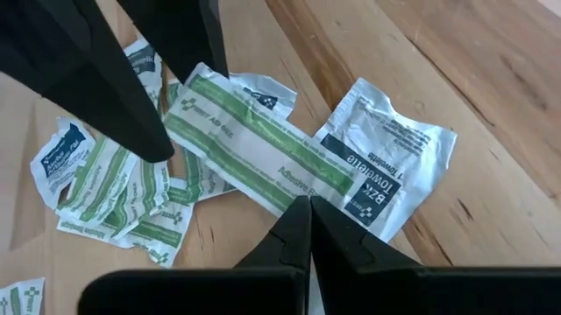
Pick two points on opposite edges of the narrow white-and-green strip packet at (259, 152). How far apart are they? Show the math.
True size ≈ 7.8 cm
Endpoints: (180, 97), (340, 208)
Apparent size = √((340 − 180)² + (208 − 97)²) = 195 px
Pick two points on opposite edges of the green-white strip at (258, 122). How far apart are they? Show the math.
True size ≈ 7.6 cm
Endpoints: (194, 77), (350, 187)
Apparent size = √((350 − 194)² + (187 − 77)²) = 191 px
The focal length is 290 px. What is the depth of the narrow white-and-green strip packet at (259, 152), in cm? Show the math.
Depth = focal length × true size / apparent size = 290 × 7.8 / 195 = 11.6 cm
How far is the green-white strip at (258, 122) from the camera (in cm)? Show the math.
Depth = focal length × true size / apparent size = 290 × 7.6 / 191 = 11.5 cm
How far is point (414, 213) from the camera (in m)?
0.102
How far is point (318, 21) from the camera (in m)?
0.144
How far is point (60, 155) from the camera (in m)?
0.187
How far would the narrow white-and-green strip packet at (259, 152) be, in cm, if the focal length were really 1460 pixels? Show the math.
Depth = focal length × true size / apparent size = 1460 × 7.8 / 195 = 58.4 cm
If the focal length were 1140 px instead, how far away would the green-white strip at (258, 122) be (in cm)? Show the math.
Depth = focal length × true size / apparent size = 1140 × 7.6 / 191 = 45.4 cm
